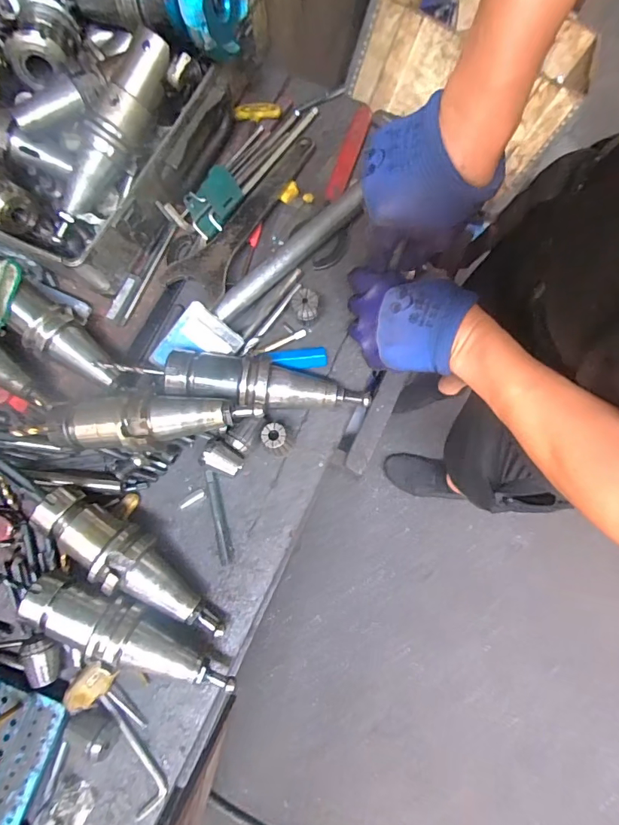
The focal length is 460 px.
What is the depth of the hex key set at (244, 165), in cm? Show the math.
Edges: (315, 106), (202, 239)
True span ≈ 19.7 cm
Apparent span = √((315 - 202)² + (239 - 106)²) = 175 px
Distance from the camera = focal length × true span / apparent span = 460 × 19.7 / 175 = 51.8 cm
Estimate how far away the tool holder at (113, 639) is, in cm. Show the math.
Edges: (18, 604), (234, 684)
True span ≈ 20.7 cm
Apparent span = √((234 - 18)² + (684 - 604)²) = 230 px
Distance from the camera = focal length × true span / apparent span = 460 × 20.7 / 230 = 41.4 cm
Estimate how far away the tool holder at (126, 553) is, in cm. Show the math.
Edges: (46, 494), (214, 637)
True span ≈ 20.4 cm
Apparent span = √((214 - 46)² + (637 - 494)²) = 221 px
Distance from the camera = focal length × true span / apparent span = 460 × 20.4 / 221 = 42.5 cm
